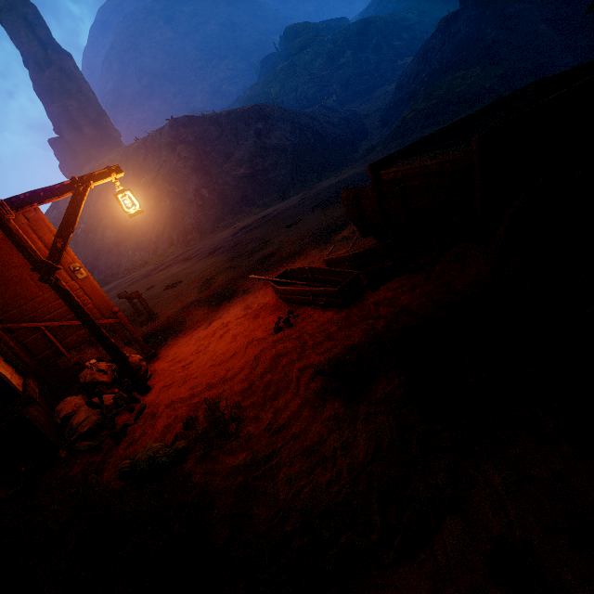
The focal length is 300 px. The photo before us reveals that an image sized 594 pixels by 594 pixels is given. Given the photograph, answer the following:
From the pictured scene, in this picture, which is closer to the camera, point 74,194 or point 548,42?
point 74,194

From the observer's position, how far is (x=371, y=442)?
2254 millimetres

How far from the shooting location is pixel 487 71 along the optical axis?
67.4 feet

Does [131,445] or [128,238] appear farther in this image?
[128,238]

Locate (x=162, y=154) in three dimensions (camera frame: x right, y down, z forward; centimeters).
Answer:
(-1613, -1713, 3572)

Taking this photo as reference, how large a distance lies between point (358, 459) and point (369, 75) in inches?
2520

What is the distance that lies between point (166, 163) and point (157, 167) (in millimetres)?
1740

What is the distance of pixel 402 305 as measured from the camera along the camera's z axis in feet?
12.1

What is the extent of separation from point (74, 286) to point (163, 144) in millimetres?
38305

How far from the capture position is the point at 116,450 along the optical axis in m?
3.60

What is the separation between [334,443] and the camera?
2361 millimetres

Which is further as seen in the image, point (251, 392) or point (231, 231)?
point (231, 231)

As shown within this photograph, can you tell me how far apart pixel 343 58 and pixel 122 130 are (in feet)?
200

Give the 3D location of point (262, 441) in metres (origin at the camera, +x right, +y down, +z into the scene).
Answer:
(-0.32, 1.33, 2.74)

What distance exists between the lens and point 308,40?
5797 centimetres

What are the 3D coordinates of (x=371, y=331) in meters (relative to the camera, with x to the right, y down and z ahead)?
(0.87, 0.41, 3.46)

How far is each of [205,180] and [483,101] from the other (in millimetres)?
24130

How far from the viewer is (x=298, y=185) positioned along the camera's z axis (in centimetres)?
2817

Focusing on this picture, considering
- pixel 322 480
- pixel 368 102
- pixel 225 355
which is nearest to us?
pixel 322 480

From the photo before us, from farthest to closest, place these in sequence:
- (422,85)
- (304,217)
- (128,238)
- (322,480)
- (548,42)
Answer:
(128,238) → (422,85) → (548,42) → (304,217) → (322,480)

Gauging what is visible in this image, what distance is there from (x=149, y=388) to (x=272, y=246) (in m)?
6.72

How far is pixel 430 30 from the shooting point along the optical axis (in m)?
53.7

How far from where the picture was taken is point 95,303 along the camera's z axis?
5.27 meters
